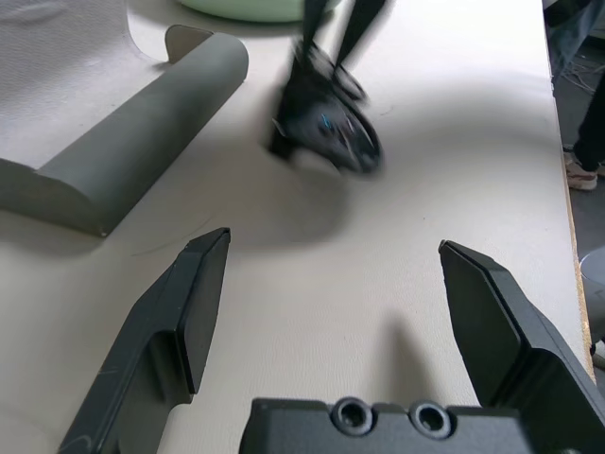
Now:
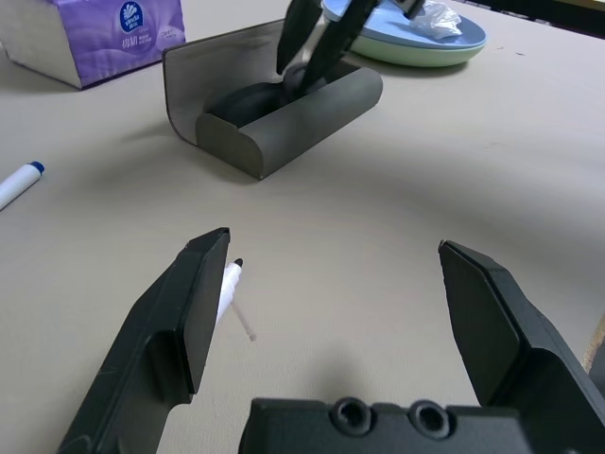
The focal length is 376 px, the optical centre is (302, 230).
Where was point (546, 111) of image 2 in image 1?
[426, 58]
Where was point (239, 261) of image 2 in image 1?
hidden
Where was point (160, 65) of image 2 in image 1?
out of view
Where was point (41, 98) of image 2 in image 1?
out of view
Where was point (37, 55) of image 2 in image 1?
out of view
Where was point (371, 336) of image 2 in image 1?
hidden
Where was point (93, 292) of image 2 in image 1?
out of view
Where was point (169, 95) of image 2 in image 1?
out of view
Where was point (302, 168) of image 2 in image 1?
[170, 198]
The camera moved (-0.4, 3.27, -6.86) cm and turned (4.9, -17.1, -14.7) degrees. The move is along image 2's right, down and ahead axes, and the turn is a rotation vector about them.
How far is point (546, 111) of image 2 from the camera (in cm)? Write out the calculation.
Match in image 1: (426, 58)
Lens distortion: small
With the camera's turn undone = (426, 58) rotated by (-4.9, 17.1, 14.7) degrees = (605, 126)
Shift in x = 605 - 546 = 59 px
Pixels from centre = 605 - 302 = 303 px
Depth = (focal length * move right - pixels from centre * move ahead) / shift = (376 * (-0.4) - 303 * (-6.86)) / 59 = (-150.4 - (-2078.58)) / 59 = 1928.18 / 59 = 32.7 cm
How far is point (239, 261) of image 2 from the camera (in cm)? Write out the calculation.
Match in image 1: hidden, so can't triangulate
Depth by eye ~ 18.5 cm
